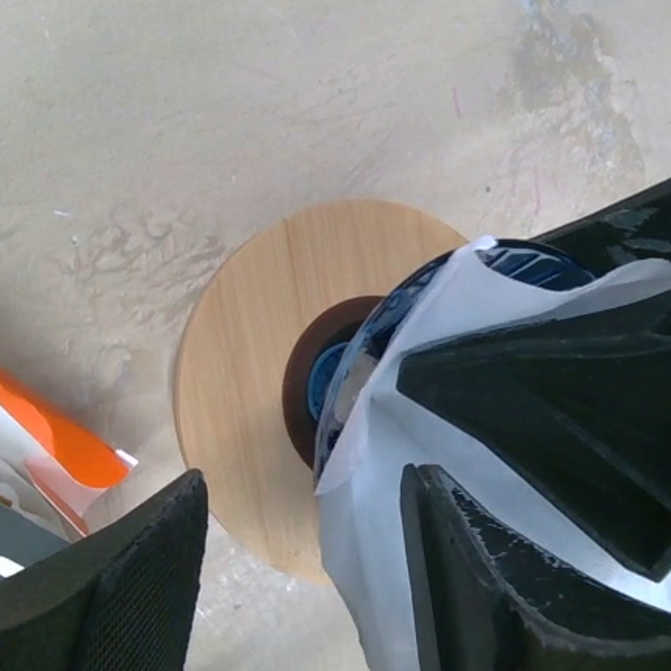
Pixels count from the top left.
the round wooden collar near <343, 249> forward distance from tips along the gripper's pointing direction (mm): 80
